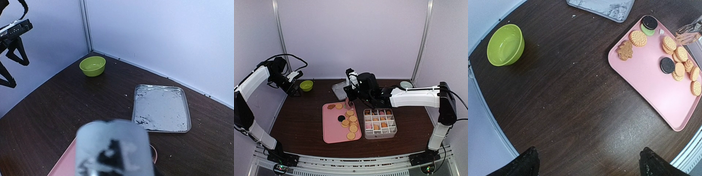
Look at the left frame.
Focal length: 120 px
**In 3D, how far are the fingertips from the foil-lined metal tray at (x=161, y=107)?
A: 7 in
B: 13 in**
B: 13 in

